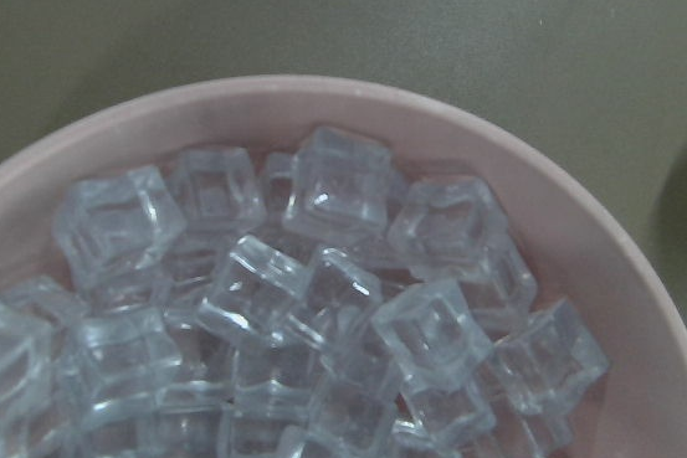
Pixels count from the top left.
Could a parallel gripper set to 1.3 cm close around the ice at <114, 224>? no
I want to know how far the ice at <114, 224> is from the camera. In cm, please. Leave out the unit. 14.0
